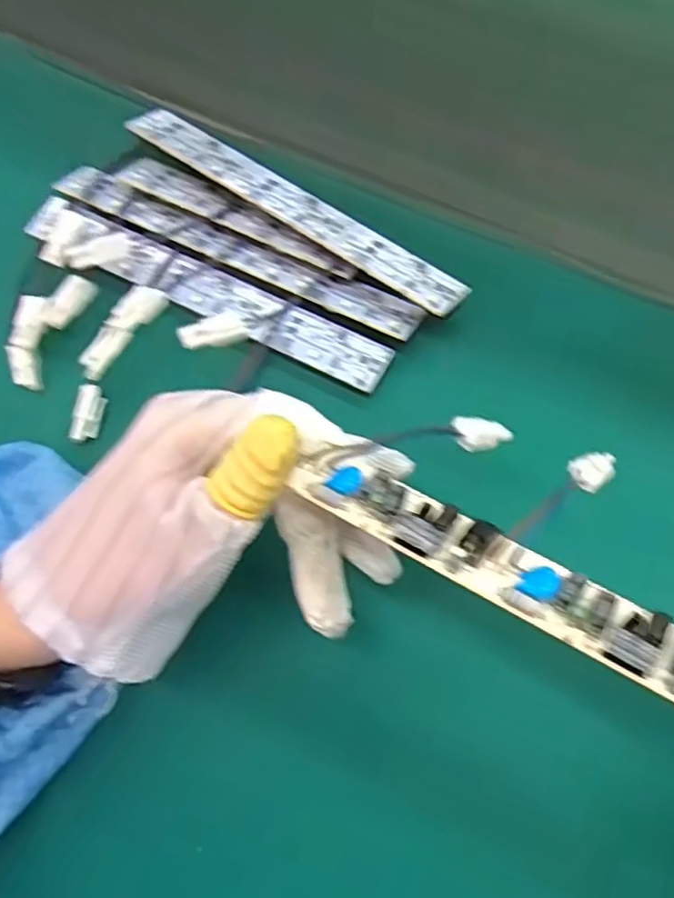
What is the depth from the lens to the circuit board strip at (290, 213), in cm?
34.1
